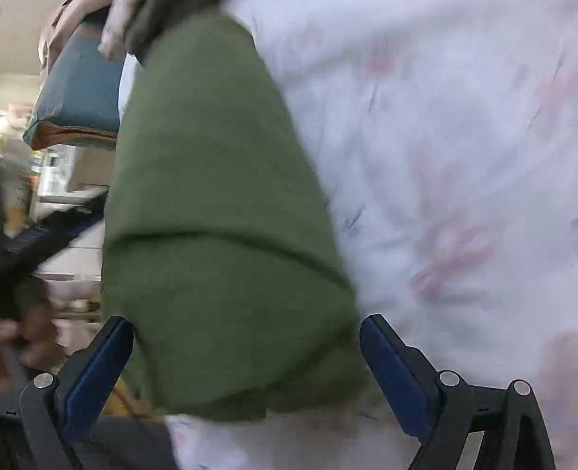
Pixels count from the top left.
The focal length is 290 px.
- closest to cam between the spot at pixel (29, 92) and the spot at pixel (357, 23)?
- It looks like the spot at pixel (357, 23) is nearer.
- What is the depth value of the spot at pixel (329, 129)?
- Approximately 153 mm.
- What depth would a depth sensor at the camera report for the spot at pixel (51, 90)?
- 365 mm, roughly.
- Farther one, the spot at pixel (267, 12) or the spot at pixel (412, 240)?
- The spot at pixel (267, 12) is the farther one.
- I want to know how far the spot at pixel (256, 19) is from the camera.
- That's 208 mm.
